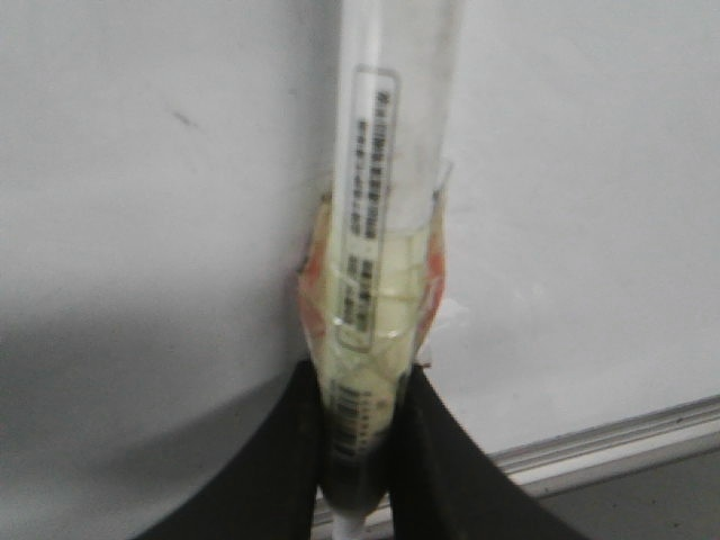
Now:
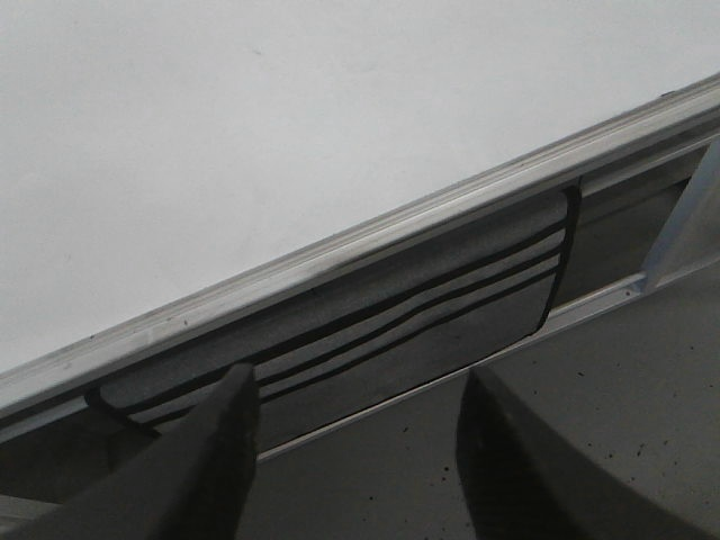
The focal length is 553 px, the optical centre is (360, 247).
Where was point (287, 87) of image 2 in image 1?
[242, 223]
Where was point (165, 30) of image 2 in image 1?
out of view
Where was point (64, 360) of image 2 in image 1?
out of view
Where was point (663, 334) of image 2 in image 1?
hidden
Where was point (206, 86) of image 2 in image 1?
[3, 182]
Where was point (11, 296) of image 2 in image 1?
out of view
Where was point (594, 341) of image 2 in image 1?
hidden
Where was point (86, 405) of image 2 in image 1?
out of view
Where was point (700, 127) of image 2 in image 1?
out of view
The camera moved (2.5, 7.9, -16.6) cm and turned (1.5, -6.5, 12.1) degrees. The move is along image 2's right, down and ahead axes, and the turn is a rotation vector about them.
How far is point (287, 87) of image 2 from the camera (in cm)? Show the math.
Match in image 1: (242, 223)
Lens distortion: small
Corrected for the turn = (242, 223) rotated by (-1.5, 6.5, -12.1) degrees = (305, 256)
Parallax in y = 256 - 87 = 169 px
Pixels from centre = 256 - 247 = 9 px
Depth = (focal length · move down - pixels from centre · move ahead) / parallax = (553 · 7.9 - 9 · (-16.6)) / 169 = (4368.7 - (-149.4)) / 169 = 4518.1 / 169 = 26.7 cm
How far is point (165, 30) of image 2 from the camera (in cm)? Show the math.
Match in image 1: out of view, so can't triangulate
Estimated depth ≈ 24.9 cm
